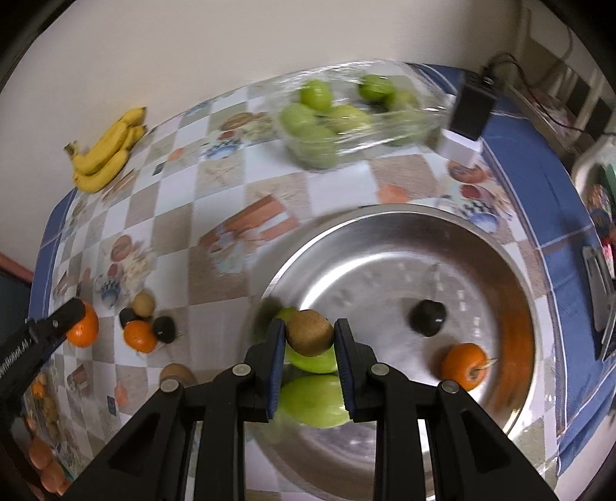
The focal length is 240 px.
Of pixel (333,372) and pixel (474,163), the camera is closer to pixel (333,372).
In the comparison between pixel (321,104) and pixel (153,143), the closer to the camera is pixel (321,104).
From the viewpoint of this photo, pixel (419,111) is 17.6cm away.
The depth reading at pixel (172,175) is 27.0cm.
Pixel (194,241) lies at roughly 22.6cm from the camera.
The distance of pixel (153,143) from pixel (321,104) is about 31.6cm.
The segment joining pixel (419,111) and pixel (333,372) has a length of 24.3cm.
